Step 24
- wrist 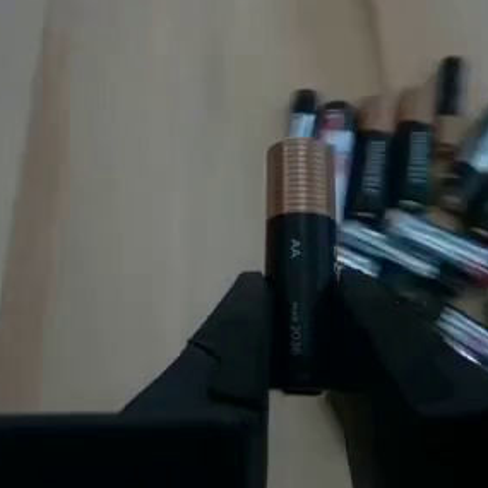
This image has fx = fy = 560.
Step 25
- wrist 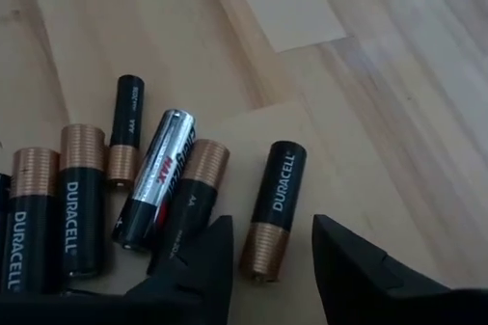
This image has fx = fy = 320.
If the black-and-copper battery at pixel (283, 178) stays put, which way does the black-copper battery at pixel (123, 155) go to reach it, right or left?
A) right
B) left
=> A
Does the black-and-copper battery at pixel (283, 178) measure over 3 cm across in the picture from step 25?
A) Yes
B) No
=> B
